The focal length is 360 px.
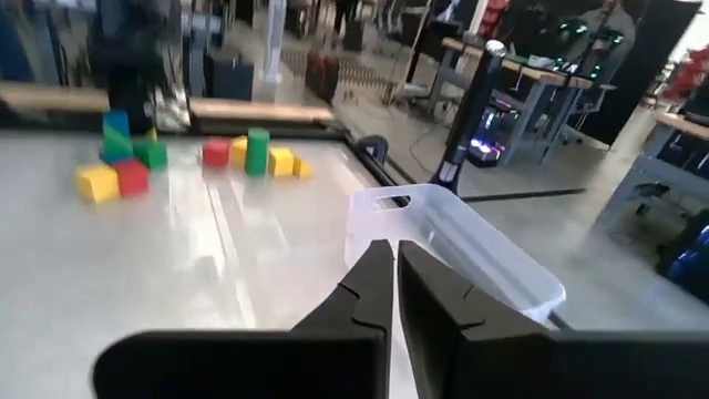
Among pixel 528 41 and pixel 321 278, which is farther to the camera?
pixel 528 41

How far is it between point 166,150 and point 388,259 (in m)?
0.50

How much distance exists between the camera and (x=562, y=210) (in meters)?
2.78

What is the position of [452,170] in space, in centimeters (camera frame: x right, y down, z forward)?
(67.4, -20.1, 246.6)

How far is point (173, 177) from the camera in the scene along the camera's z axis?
0.49 metres

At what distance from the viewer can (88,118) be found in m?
0.53

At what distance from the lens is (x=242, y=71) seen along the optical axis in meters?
2.29

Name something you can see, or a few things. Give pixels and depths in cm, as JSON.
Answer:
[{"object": "green cylinder", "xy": [257, 152], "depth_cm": 52.7}]

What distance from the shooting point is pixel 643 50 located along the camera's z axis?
143.78 inches

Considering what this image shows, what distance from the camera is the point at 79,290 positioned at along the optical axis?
0.31 metres

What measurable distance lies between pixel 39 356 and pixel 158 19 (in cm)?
32.0

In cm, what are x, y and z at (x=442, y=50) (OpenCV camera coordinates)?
(97.4, -163.8, 394.9)

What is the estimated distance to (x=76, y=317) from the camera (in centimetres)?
29.0

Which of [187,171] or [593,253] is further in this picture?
[593,253]

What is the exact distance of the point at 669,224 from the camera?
9.319 ft

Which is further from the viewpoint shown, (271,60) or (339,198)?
(271,60)

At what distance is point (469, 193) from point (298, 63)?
109.89 inches

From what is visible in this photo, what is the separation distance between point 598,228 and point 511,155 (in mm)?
953
